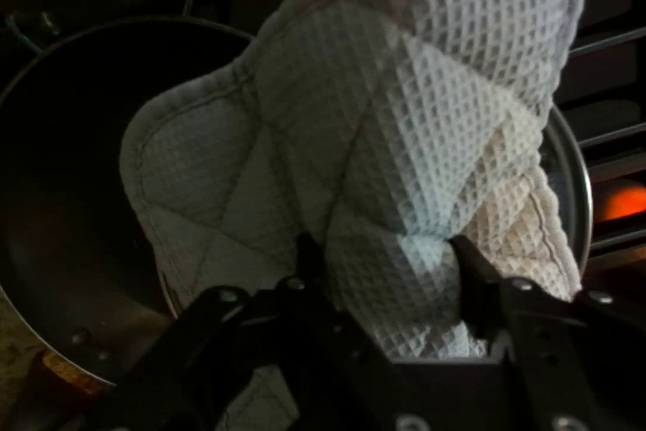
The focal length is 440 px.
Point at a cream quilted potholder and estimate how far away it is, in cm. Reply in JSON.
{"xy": [356, 138], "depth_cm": 12.8}
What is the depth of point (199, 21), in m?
0.192
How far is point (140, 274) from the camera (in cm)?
26.9
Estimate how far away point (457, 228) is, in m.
0.147
